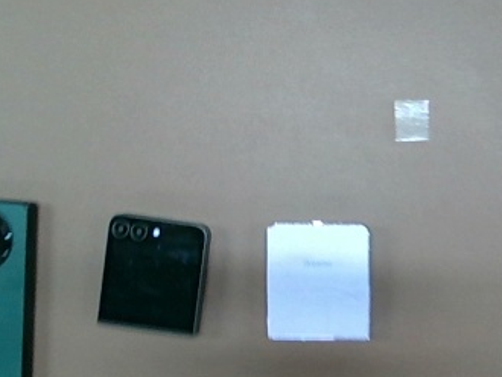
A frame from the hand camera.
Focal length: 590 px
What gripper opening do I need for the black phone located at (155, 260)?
The width of the black phone located at (155, 260) is 74 millimeters.
